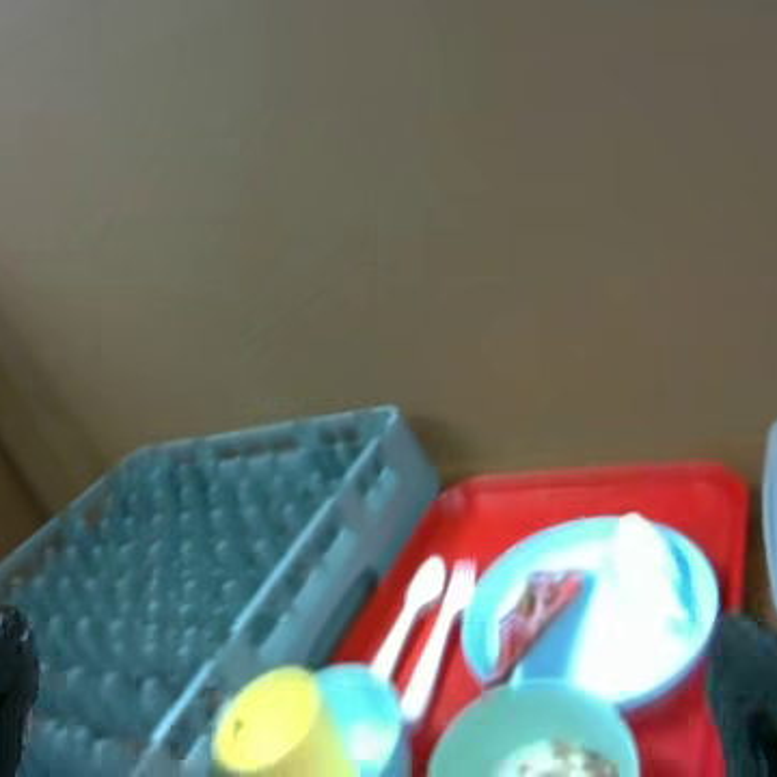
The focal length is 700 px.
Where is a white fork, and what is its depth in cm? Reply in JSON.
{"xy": [417, 693], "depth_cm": 52.2}
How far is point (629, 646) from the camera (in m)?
0.48
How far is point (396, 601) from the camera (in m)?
0.63
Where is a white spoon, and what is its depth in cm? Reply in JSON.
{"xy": [428, 581], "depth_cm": 62.5}
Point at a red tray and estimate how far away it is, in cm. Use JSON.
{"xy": [495, 508], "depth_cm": 69.1}
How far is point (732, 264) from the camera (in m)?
0.57
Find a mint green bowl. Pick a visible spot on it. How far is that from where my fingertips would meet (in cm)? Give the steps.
Where the fingertips would meet: at (369, 644), depth ≈ 9.5 cm
Mint green bowl: at (538, 711), depth ≈ 43.7 cm
Ahead = object depth - fingertip depth = 43.7 - 9.5 = 34.2 cm
Right of the fingertips ≈ 10.5 cm
Down from the fingertips ≈ 16.9 cm
Distance = √(ahead² + right² + down²) = √(34.2² + 10.5² + 16.9²) = 39.6 cm
